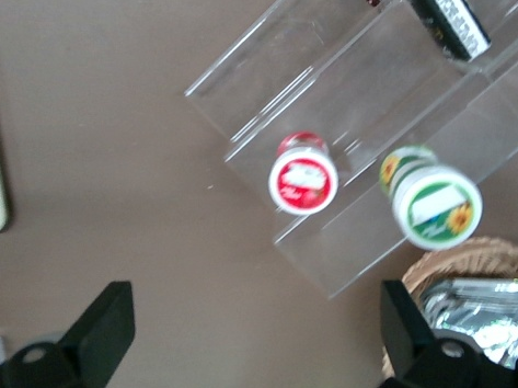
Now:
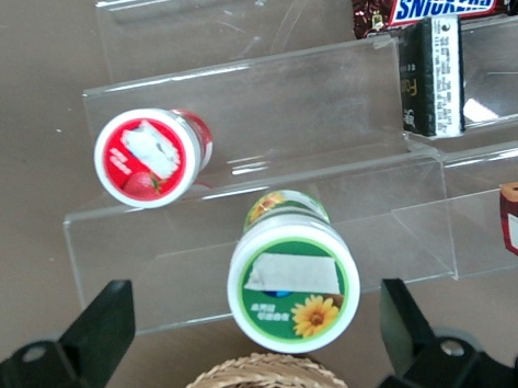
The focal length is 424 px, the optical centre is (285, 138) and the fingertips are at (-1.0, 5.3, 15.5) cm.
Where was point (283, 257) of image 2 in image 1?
[424, 199]
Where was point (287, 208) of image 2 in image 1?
[407, 167]
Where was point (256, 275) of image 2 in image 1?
[416, 216]
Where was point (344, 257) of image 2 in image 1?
[457, 179]
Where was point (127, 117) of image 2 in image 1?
[279, 167]
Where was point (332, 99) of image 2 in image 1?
[384, 66]
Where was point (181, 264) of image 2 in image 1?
[356, 228]
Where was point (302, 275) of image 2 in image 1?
[440, 203]
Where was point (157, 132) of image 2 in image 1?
[301, 165]
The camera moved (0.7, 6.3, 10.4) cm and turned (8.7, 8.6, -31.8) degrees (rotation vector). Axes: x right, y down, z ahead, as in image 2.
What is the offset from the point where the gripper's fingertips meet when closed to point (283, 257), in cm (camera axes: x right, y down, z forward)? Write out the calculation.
In image 1: (424, 199)
Lens distortion: small
Corrected for the turn = (424, 199) rotated by (-8.7, -8.6, 31.8) degrees = (293, 310)
Shift in y = 310 − 257 = 53 px
Pixels from centre = 310 − 138 = 172 px
Depth = (focal length × move down − pixels from centre × move ahead) / shift = (424 × 6.3 − 172 × 10.4) / 53 = (2671.2 − 1788.8) / 53 = 882.4 / 53 = 16.6 cm
Right of the camera = (x − centre x) × depth / focal length = (283 − 285) × 16.6 / 424 = -0.1 cm
Down from the camera = (y − centre y) × depth / focal length = (257 − 138) × 16.6 / 424 = 4.7 cm
Offset = (right, down, depth) − fingertips = (-0.1, 4.7, 16.6) − (-1.0, 5.3, 15.5) = (0.9, -0.6, 1.1) cm
If I closed now, would that point be between the fingertips? maybe
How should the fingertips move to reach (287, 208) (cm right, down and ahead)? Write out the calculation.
In image 1: (407, 167)
Lens distortion: small
Corrected for the turn = (407, 167) rotated by (-8.7, -8.6, 31.8) degrees = (295, 272)
Shift in y = 272 − 208 = 64 px
Pixels from centre = 272 − 138 = 134 px
Depth = (focal length × move down − pixels from centre × move ahead) / shift = (424 × 6.3 − 134 × 10.4) / 64 = (2671.2 − 1393.6) / 64 = 1277.6 / 64 = 20.0 cm
Right of the camera = (x − centre x) × depth / focal length = (287 − 285) × 20.0 / 424 = 0.1 cm
Down from the camera = (y − centre y) × depth / focal length = (208 − 138) × 20.0 / 424 = 3.3 cm
Offset = (right, down, depth) − fingertips = (0.1, 3.3, 20.0) − (-1.0, 5.3, 15.5) = (1.1, -2.0, 4.5) cm
If I closed now, would that point be between the fingertips? no
